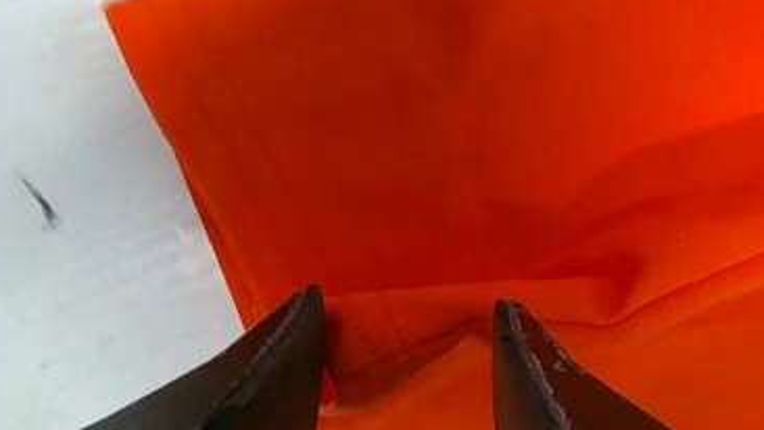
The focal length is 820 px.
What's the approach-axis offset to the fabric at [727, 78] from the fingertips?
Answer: The fabric at [727, 78]: 6.2 cm.
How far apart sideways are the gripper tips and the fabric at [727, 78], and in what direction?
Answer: Just about 7.1 cm to the right.
